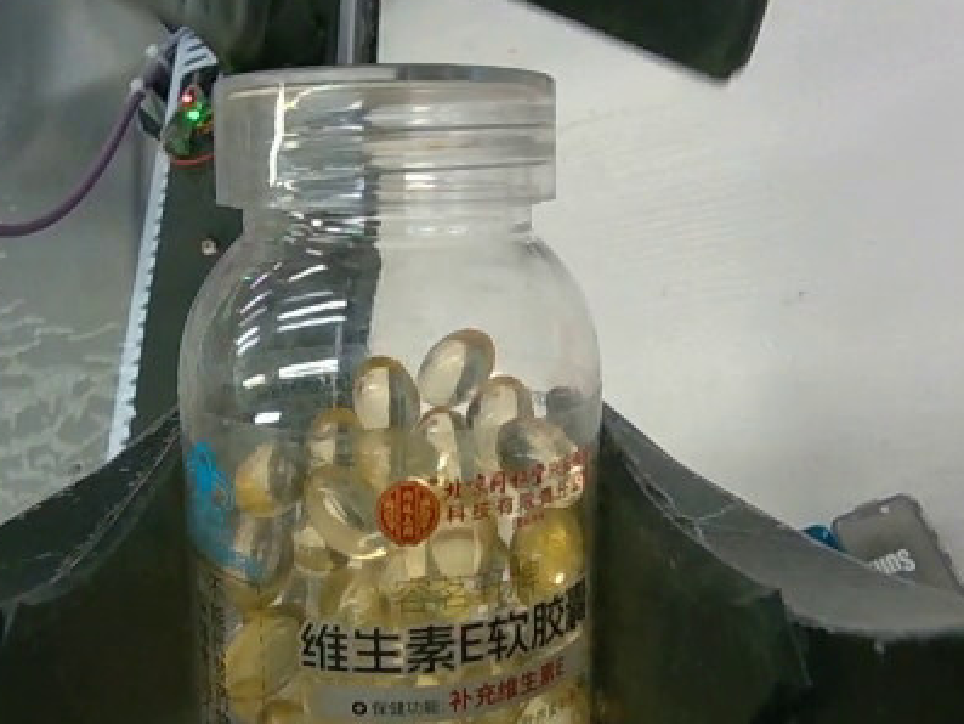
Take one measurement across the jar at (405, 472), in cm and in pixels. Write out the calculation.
Real size ≈ 4.2 cm
Edges: (190, 472), (593, 472)
Size in the image = 593 - 190 = 403 px
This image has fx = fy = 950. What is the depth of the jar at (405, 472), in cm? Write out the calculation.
Depth = focal length × real size / size in the image = 950 × 4.2 / 403 = 9.9 cm
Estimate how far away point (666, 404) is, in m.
0.37
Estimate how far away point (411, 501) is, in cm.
8.9
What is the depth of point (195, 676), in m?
0.12
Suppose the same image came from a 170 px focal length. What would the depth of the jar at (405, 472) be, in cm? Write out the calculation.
Depth = focal length × real size / size in the image = 170 × 4.2 / 403 = 1.8 cm
